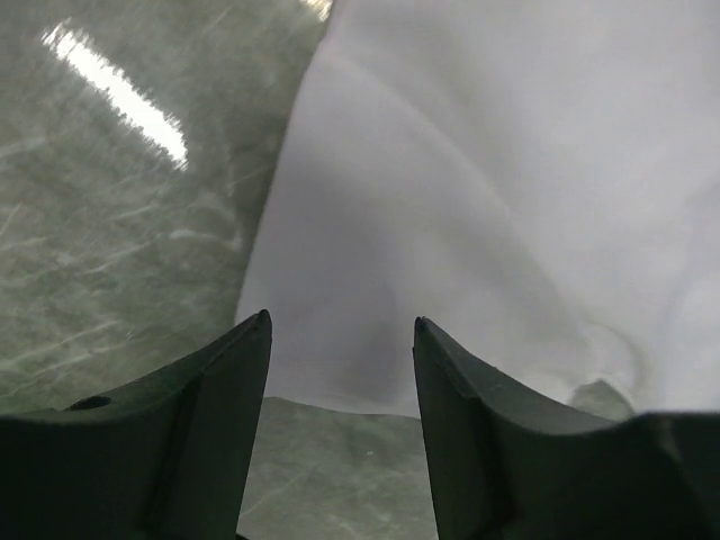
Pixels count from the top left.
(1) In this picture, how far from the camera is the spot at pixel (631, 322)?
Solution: Approximately 21.1 cm
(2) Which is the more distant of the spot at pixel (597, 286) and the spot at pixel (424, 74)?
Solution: The spot at pixel (597, 286)
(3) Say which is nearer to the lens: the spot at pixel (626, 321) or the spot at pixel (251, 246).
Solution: The spot at pixel (251, 246)
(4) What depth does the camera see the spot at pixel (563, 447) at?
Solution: Approximately 4.4 cm
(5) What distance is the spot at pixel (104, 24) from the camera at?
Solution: Approximately 12.3 cm
